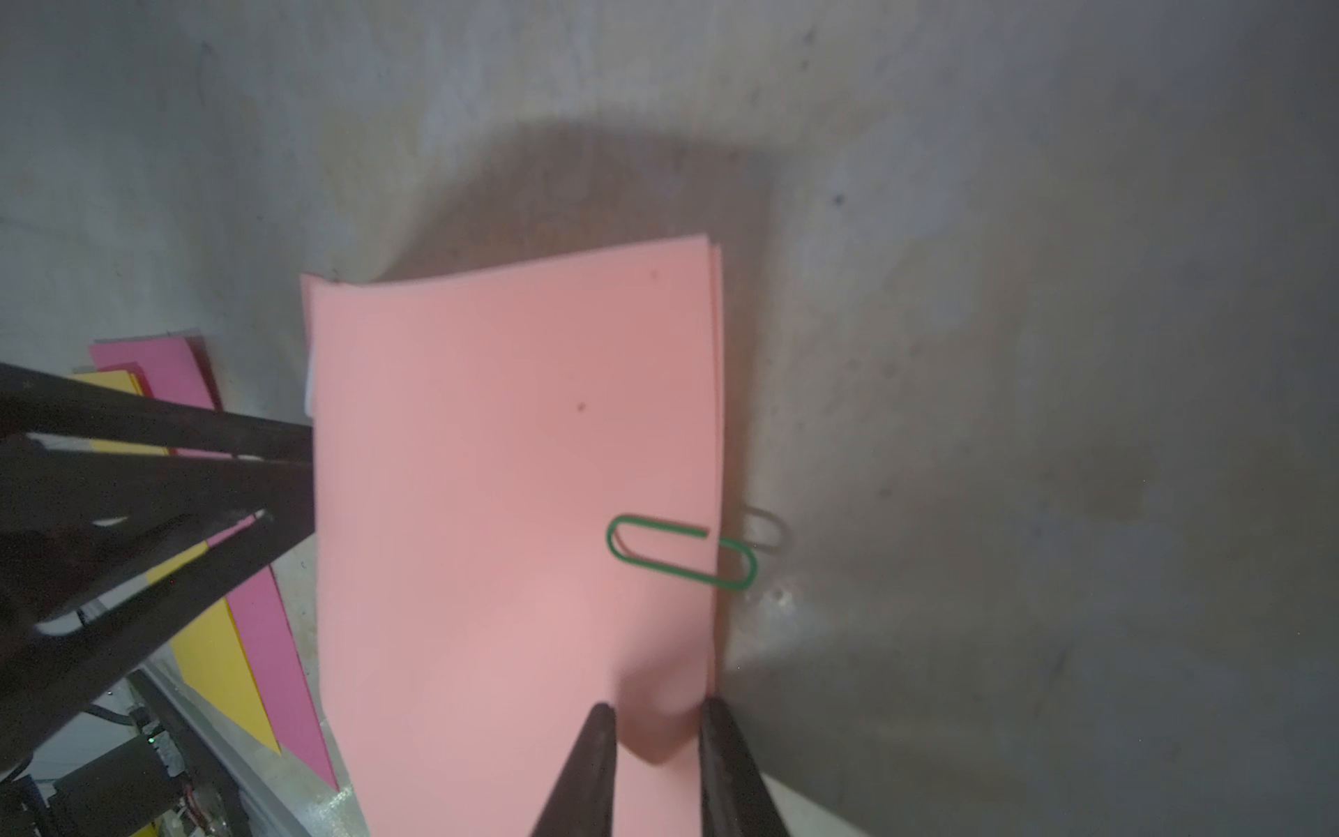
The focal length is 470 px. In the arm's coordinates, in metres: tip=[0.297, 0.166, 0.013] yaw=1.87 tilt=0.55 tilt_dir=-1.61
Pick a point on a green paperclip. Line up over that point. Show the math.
Green paperclip: pixel (681, 552)
Where the gripper would land: (664, 713)
Offset right in the picture ≈ 0.004 m
Offset up in the picture ≈ 0.036 m
Picture right, in the arm's axes = (cos(yaw), sin(yaw)) = (cos(1.87), sin(1.87)) = (-0.295, 0.956)
Picture up, in the arm's axes = (-sin(yaw), cos(yaw)) = (-0.956, -0.295)
Move = offset right · picture right + offset up · picture up = 0.004 · (-0.295, 0.956) + 0.036 · (-0.956, -0.295) = (-0.036, -0.007) m
Goal = tip + move = (0.297, 0.166) + (-0.036, -0.007) = (0.261, 0.159) m
Length of the move = √((-0.036)² + (-0.007)²) = 0.037 m
Lined up before moving (within 0.02 m)? 0.037 ≥ 0.02, so no
